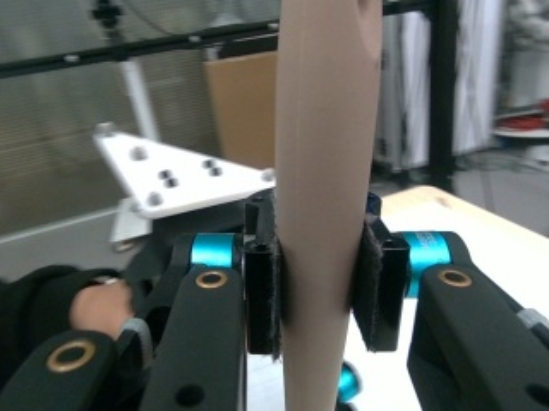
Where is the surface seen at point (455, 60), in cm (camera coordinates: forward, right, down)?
(119.7, 58.2, -46.7)

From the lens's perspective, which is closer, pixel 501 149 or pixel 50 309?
pixel 50 309

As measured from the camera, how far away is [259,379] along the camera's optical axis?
0.39 metres

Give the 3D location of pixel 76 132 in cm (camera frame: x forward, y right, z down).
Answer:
(206.1, -110.6, -40.8)

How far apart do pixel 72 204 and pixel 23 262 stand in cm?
41.2

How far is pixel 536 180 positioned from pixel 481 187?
0.958 ft

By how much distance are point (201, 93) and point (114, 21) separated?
1133mm

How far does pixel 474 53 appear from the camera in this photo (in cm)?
214.7

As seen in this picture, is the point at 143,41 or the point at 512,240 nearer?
the point at 512,240

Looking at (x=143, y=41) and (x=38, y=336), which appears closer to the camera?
(x=38, y=336)

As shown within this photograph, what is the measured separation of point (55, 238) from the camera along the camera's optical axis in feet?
7.17

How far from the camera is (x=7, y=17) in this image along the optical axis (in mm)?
1710

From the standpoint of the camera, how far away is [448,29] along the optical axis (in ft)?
3.78

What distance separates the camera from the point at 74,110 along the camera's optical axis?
2018 millimetres

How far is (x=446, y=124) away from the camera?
1.30 metres

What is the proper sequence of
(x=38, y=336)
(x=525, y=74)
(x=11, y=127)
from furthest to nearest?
(x=525, y=74) > (x=11, y=127) > (x=38, y=336)

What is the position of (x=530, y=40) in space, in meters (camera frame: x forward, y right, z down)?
(2.338, 1.610, -1.041)

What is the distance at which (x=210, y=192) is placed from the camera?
0.590ft

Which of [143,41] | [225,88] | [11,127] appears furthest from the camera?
[11,127]

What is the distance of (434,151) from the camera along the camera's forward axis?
1.36 metres

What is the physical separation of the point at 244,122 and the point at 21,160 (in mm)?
1310

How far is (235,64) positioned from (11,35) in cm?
109.7

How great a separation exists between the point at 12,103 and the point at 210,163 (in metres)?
2.25
